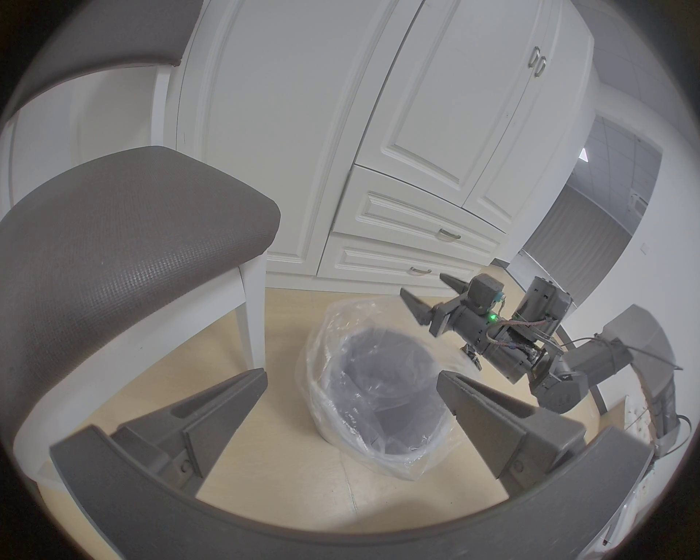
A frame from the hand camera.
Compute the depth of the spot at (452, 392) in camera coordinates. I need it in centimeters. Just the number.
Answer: 7.5
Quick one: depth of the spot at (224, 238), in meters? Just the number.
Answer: 0.091
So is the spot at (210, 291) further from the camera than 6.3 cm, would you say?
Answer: yes
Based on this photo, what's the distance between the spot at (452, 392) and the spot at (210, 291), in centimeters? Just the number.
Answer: 16.8
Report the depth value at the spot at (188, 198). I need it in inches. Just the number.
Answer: 3.9
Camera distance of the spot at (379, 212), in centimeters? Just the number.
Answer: 48.7
